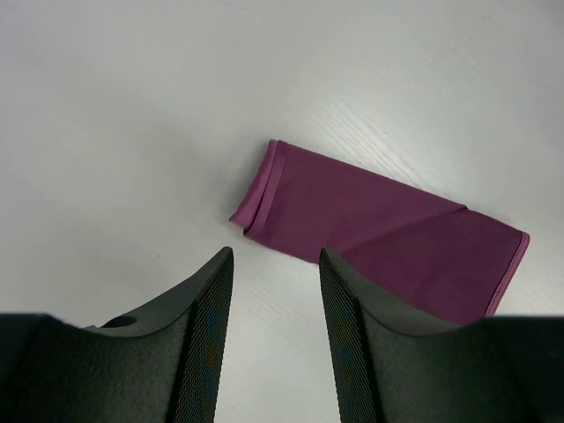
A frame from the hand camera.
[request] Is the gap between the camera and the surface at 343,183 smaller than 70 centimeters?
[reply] yes
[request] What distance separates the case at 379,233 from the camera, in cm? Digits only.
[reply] 30.0
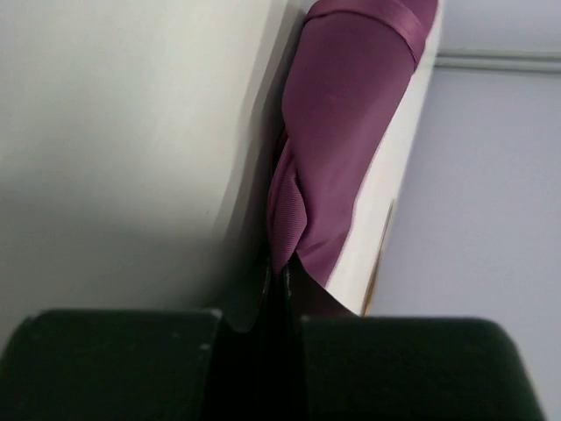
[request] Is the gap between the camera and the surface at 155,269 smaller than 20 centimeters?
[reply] yes
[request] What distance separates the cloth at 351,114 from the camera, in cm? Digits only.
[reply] 12.0
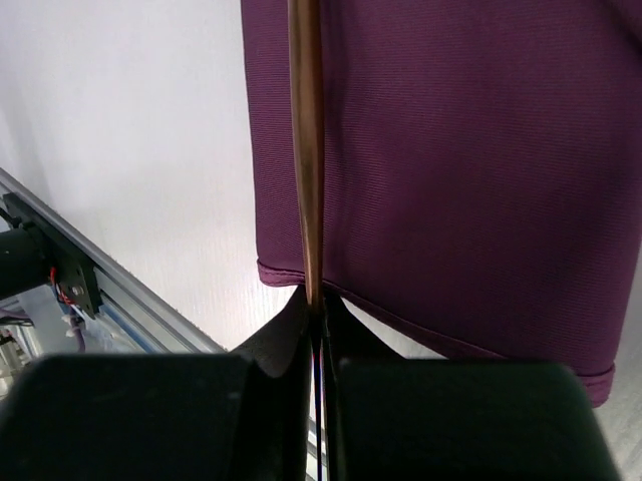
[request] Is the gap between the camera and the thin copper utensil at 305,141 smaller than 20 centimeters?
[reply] yes
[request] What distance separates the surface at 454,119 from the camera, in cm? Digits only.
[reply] 8.5
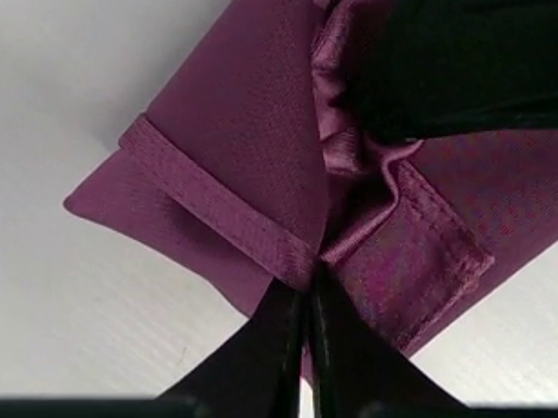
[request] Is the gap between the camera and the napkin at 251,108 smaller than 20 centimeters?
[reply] yes
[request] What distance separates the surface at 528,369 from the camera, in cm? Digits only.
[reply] 18.5
